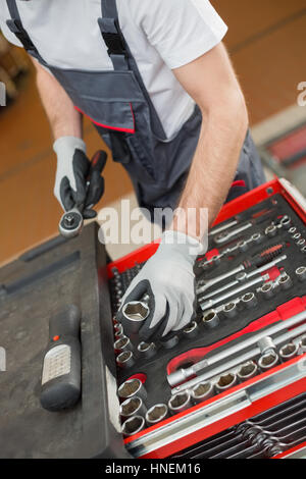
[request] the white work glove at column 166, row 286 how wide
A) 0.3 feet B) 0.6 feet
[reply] A
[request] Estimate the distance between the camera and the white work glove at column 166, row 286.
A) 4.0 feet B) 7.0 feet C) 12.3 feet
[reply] A
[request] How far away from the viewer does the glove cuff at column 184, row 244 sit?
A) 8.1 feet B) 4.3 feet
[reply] B
